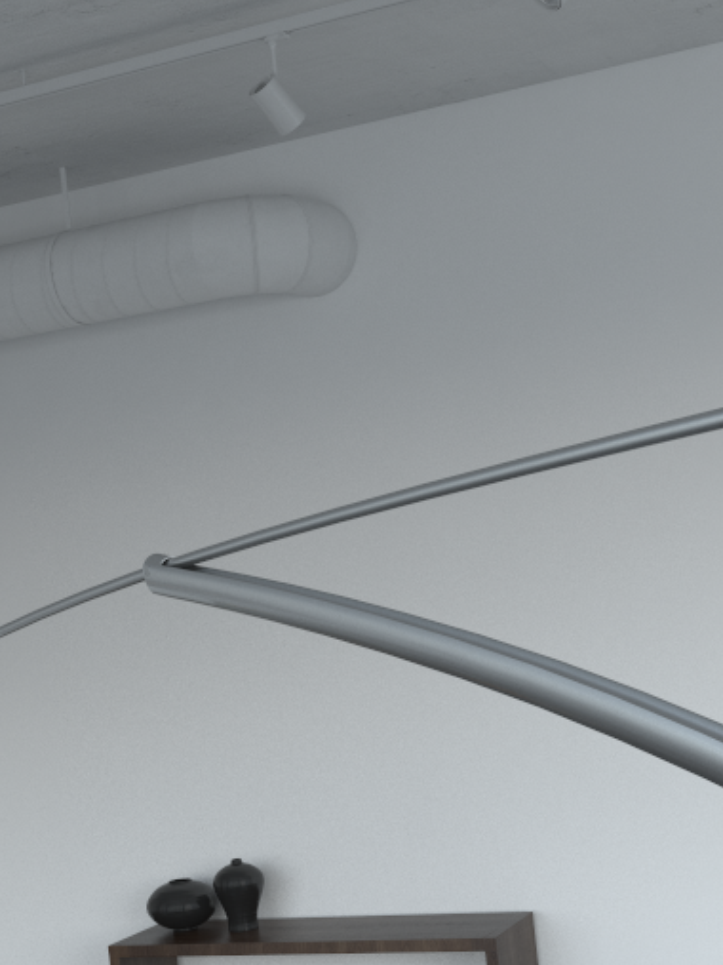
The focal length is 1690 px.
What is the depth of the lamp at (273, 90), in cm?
436.0
